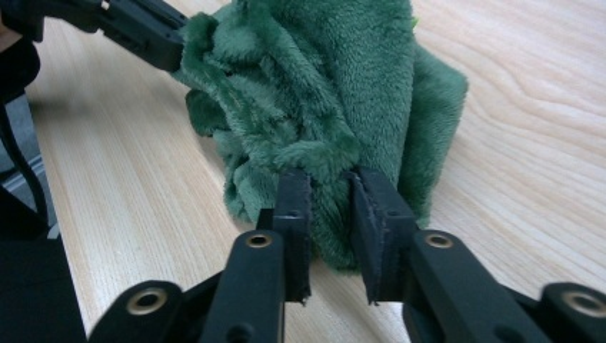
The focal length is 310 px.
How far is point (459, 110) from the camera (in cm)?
13.4
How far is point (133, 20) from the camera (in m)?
0.156
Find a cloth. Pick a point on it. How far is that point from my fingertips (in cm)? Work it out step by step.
Where the fingertips would meet: at (327, 189), depth ~ 11.2 cm
Cloth: at (322, 86), depth ~ 12.6 cm
Ahead = object depth - fingertip depth = 12.6 - 11.2 = 1.4 cm
Right of the fingertips ~ -0.1 cm
Down from the fingertips ~ -4.1 cm
Straight-line distance = sqrt(ahead**2 + right**2 + down**2) = sqrt(1.4**2 + (-0.1)**2 + (-4.1)**2) = 4.3 cm
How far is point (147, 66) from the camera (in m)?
0.256
